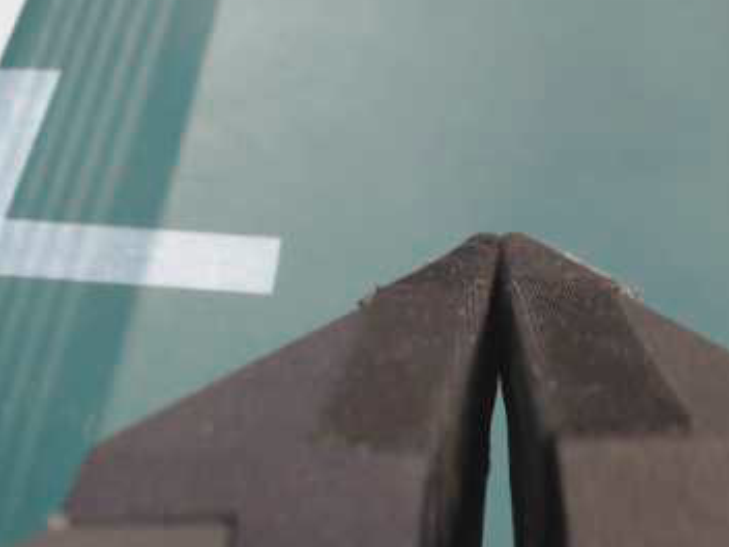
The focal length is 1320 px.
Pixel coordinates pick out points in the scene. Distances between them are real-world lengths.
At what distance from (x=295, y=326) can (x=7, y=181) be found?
0.283 feet

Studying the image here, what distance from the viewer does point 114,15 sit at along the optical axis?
0.377 meters

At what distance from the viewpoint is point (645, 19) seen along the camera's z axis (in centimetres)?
37.8

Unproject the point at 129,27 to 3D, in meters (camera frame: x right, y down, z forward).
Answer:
(-0.066, -0.069, 0.374)

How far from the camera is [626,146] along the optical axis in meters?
0.345

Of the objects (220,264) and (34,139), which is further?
(34,139)

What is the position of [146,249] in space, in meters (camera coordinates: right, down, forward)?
(-0.053, -0.006, 0.322)

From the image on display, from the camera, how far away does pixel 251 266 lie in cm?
31.9

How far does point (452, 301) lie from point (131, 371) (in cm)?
18.8

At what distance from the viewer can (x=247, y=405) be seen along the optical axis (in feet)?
0.302

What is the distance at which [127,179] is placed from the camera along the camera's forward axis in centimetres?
33.7

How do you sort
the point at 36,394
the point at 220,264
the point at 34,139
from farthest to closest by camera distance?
the point at 34,139
the point at 220,264
the point at 36,394

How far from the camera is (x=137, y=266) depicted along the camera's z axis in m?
0.319

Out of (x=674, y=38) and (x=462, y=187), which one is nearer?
(x=462, y=187)

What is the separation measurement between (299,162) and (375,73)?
0.131 feet

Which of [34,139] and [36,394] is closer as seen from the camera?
[36,394]

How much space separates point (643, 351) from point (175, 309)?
0.217 metres

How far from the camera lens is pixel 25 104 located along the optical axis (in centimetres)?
35.4

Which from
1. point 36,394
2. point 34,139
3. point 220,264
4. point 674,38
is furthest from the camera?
point 674,38

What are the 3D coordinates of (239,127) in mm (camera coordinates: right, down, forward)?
(-33, -38, 349)

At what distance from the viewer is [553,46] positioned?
1.215ft

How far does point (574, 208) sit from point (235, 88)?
0.098 m

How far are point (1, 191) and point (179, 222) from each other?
46mm
